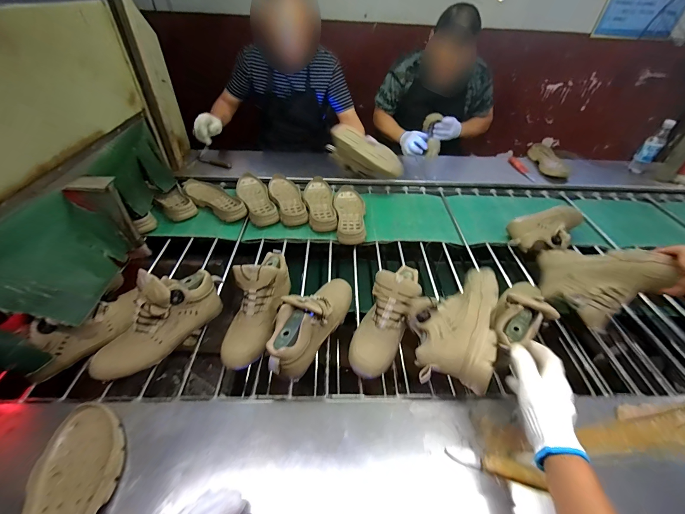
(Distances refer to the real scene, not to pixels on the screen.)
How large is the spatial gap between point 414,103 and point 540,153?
0.603 meters

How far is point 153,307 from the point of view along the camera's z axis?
0.570 metres

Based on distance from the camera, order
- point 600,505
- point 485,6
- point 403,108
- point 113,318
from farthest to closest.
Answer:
point 485,6, point 403,108, point 113,318, point 600,505

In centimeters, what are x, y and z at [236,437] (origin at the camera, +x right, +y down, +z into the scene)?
(-17.1, 29.2, 48.4)

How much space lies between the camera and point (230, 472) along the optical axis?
1.481ft

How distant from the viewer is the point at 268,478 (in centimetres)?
45.2

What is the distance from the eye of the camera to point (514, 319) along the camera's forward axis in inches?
23.56

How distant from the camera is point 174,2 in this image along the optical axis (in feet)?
3.005

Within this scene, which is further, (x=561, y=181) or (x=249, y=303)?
(x=561, y=181)

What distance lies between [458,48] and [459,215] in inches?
29.89

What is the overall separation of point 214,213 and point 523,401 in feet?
3.013

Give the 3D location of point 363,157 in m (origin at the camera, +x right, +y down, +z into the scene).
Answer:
(0.073, -0.348, 1.048)

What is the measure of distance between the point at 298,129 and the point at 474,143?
5.765 ft

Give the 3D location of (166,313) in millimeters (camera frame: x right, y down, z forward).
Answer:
(-344, 109, 584)

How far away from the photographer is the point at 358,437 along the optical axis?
0.489 m

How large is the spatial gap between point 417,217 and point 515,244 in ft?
1.013

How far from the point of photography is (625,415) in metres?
0.540

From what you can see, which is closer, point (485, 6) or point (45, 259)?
point (45, 259)

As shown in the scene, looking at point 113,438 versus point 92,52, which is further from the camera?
point 92,52

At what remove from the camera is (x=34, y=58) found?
0.615 metres

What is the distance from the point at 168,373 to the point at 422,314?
2.315ft

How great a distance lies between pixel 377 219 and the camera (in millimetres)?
998

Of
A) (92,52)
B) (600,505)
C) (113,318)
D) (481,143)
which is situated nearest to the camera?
(600,505)
